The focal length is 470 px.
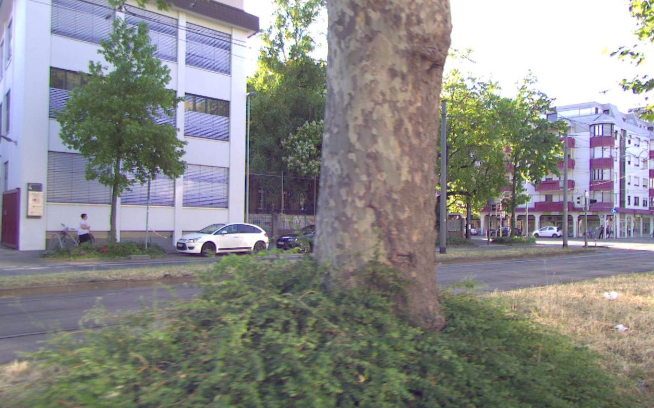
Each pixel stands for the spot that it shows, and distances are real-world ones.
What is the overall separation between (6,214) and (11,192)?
1501mm

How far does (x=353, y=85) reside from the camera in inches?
124

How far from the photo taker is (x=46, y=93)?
21.6 m

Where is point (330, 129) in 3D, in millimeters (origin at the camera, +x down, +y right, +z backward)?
(-496, 23, -3292)

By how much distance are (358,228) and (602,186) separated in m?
67.9

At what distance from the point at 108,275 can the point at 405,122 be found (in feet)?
31.1

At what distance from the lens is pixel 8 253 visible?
18.5 m

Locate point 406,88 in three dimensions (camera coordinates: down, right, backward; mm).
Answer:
(-729, 524, -3124)

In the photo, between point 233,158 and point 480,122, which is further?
point 480,122

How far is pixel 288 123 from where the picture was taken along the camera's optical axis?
30594 mm

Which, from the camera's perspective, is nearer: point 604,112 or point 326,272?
point 326,272

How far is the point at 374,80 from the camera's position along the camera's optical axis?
3148 millimetres

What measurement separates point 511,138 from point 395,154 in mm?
37943

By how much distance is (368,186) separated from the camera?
123 inches

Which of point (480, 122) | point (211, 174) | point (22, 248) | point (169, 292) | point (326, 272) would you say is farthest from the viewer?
point (480, 122)

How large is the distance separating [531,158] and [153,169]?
3016cm

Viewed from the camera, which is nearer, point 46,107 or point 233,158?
point 46,107

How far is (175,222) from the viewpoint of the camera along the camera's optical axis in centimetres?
2513

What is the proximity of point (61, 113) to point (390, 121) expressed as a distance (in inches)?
762

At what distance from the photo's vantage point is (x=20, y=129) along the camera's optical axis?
20.8 metres

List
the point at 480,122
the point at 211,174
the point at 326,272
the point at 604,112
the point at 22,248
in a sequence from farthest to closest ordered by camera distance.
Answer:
the point at 604,112
the point at 480,122
the point at 211,174
the point at 22,248
the point at 326,272

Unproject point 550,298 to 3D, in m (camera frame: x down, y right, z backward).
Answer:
(1.36, 3.34, -7.02)

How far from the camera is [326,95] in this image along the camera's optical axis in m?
3.45
